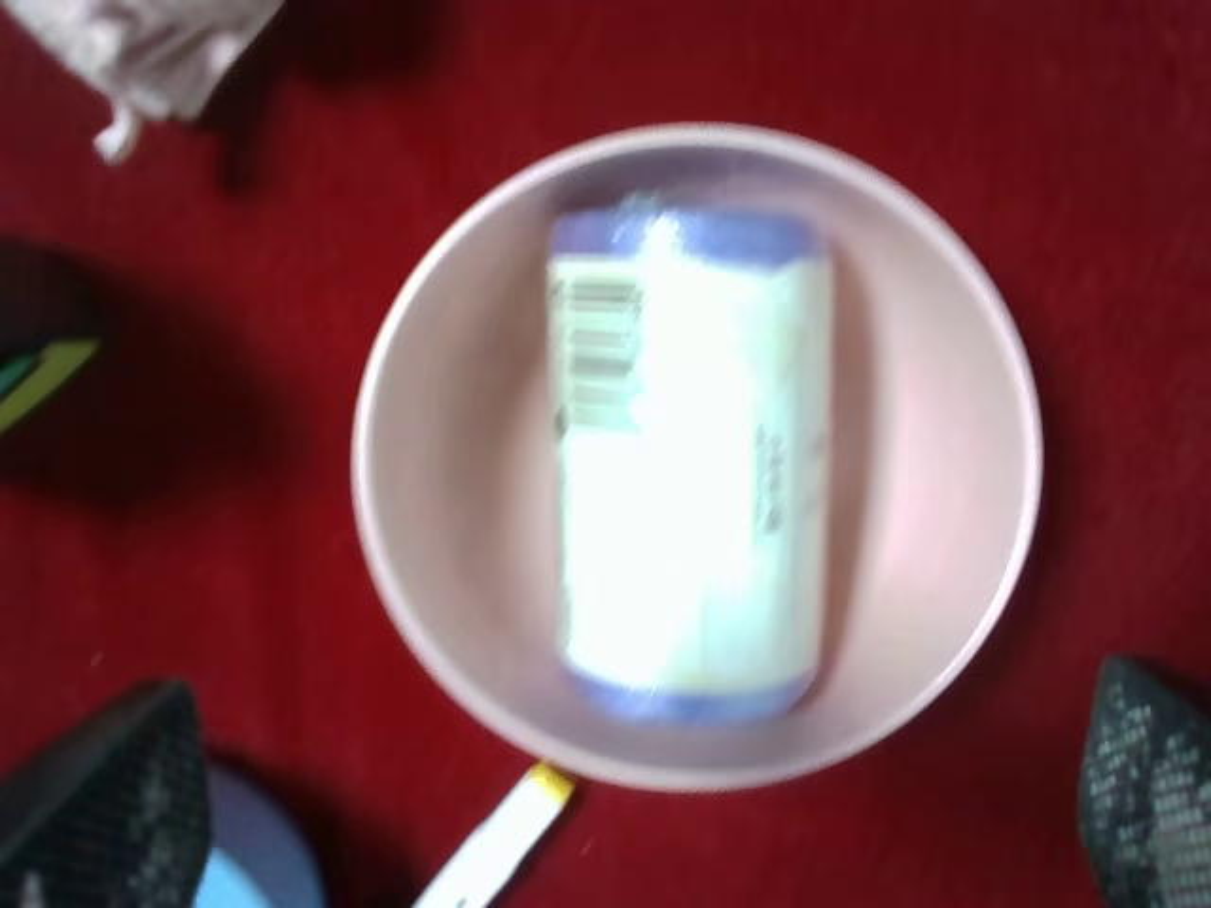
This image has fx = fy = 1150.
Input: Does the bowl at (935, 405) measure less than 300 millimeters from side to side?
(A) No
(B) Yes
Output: (B)
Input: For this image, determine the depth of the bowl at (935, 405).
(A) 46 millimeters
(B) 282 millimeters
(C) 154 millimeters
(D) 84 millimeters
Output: (B)
